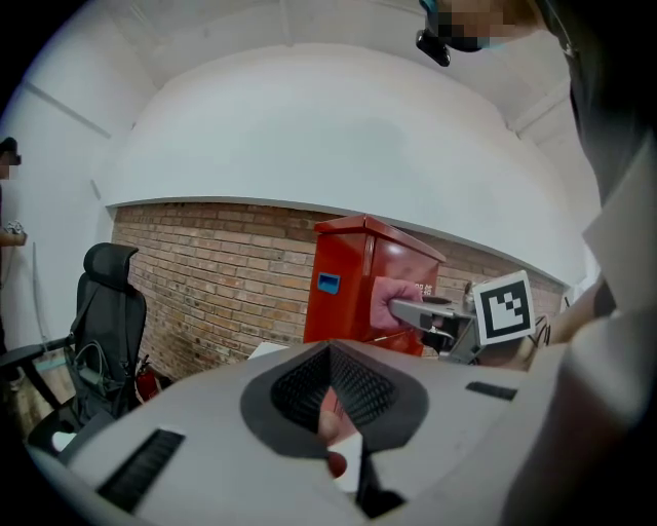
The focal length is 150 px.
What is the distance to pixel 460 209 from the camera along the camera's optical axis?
617 mm

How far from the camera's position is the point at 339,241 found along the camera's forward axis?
319 mm

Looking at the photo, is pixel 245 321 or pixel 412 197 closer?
pixel 412 197

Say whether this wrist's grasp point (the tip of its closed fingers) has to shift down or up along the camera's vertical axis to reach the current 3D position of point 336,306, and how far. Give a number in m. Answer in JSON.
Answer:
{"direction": "down", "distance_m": 0.029}

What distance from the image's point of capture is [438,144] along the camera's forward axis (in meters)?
0.62

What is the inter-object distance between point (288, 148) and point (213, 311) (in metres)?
0.94

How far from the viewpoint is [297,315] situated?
74.3 centimetres

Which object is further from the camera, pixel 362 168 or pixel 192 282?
pixel 192 282

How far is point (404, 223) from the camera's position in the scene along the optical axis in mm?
642

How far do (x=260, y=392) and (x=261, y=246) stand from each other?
779mm

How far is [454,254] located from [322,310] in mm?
874

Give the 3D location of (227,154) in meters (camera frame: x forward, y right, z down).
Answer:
(0.614, -0.512, -0.561)

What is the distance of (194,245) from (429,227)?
125.0cm

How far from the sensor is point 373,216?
62.6 cm

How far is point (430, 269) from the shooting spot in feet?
1.25

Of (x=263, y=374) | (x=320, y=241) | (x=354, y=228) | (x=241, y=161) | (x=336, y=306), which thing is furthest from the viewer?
(x=241, y=161)

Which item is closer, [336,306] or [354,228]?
[354,228]

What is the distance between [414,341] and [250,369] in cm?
44.1

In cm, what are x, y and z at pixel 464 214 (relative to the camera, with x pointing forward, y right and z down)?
(61.7, 69.4, -25.4)

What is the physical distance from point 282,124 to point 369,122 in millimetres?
438

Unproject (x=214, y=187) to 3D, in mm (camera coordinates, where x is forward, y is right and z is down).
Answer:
(613, -554, -375)

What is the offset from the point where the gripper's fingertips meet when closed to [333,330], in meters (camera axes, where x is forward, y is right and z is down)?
(0.182, 0.003, 0.077)

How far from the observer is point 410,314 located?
198mm

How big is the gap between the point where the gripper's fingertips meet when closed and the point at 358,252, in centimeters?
17.7

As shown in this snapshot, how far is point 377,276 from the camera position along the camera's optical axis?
26.9 centimetres

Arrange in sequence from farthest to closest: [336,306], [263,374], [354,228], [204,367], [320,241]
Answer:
[204,367] → [320,241] → [336,306] → [354,228] → [263,374]

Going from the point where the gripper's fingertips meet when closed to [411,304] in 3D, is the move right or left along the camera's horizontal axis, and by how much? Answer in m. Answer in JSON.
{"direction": "right", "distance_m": 0.109}
